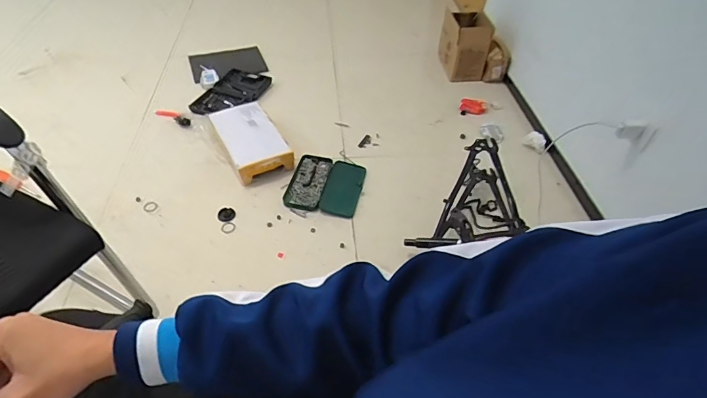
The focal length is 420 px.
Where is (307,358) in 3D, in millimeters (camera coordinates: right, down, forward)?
(-40, 139, 370)

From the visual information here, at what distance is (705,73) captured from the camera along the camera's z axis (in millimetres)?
1022

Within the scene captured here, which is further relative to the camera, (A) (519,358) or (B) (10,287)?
(B) (10,287)

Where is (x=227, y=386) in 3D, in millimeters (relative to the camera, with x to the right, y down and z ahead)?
(-113, 168, 379)

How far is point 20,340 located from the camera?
354mm

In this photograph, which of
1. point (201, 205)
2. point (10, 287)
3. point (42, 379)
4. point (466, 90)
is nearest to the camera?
point (42, 379)

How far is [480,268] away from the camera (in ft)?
1.01

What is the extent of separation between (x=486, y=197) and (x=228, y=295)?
1.17 meters

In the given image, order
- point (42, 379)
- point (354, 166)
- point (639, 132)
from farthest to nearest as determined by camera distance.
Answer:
point (354, 166) → point (639, 132) → point (42, 379)

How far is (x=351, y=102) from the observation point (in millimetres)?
1740

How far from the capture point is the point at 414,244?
1226mm

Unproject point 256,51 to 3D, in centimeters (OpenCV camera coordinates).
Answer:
(-47.1, -71.2, 204.9)

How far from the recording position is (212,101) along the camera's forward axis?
1779mm

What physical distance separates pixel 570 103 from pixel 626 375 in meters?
1.14

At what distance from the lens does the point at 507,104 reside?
1847mm

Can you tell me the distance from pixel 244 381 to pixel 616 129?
3.975 feet

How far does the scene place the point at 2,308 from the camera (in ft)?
2.21

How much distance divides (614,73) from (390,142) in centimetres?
78.9

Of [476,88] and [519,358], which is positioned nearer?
[519,358]

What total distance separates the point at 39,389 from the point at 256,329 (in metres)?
0.18

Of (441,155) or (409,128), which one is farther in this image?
(409,128)

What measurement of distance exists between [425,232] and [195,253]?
697 millimetres

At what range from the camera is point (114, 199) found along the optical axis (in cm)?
136.3
